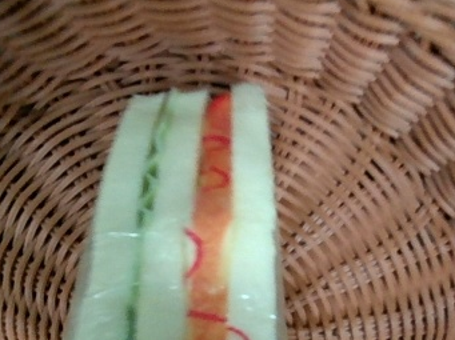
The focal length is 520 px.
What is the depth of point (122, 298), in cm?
13.2
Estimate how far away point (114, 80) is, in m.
0.194
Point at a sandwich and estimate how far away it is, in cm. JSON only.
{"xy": [170, 328], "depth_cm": 12.9}
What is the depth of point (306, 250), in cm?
20.1
